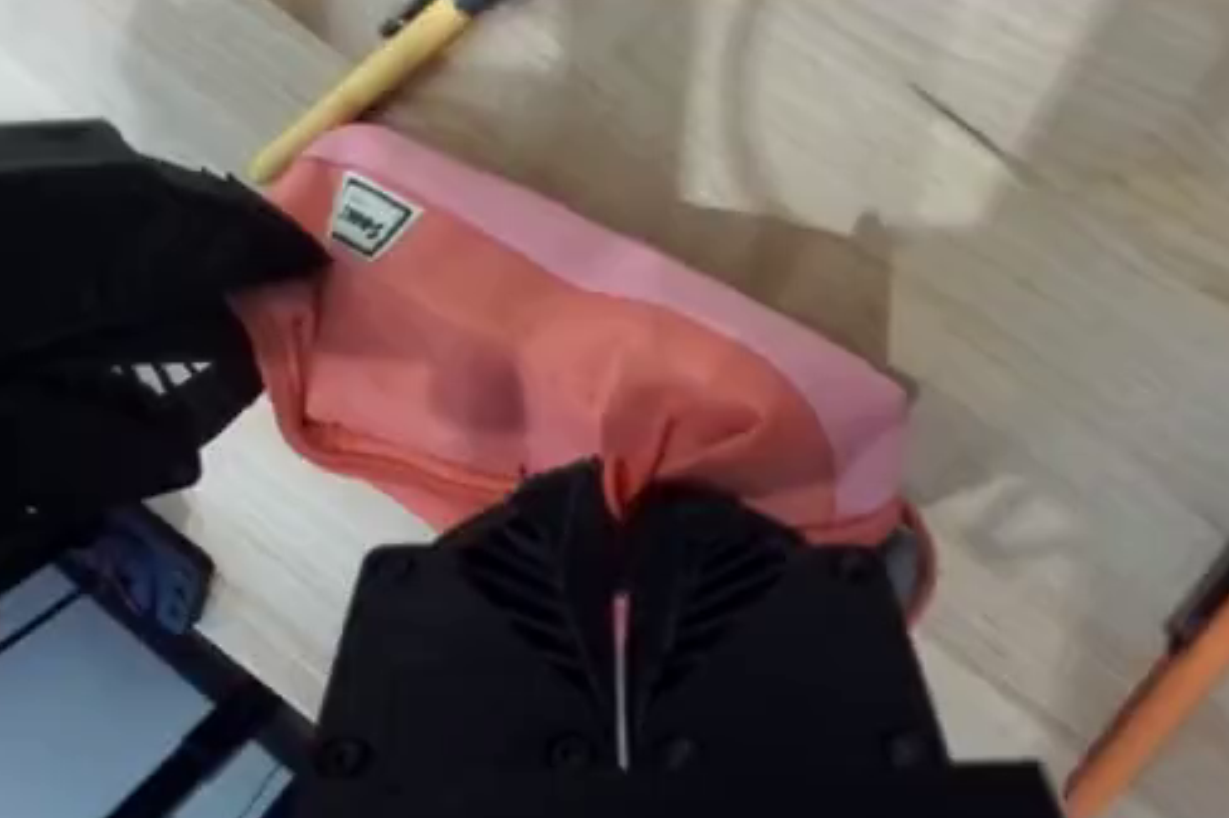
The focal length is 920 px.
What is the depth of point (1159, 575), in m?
0.262
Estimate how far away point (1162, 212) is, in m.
0.217
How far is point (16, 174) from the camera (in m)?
0.185
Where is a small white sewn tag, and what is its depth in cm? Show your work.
Position in the image: (371, 215)
Opposite edges: (351, 246), (384, 189)
Size in pixels = sqrt((384 - 351)^2 + (246 - 189)^2) = 66 px
True size ≈ 1.8 cm
Depth = focal length * true size / size in pixels = 920 * 1.8 / 66 = 25.1 cm
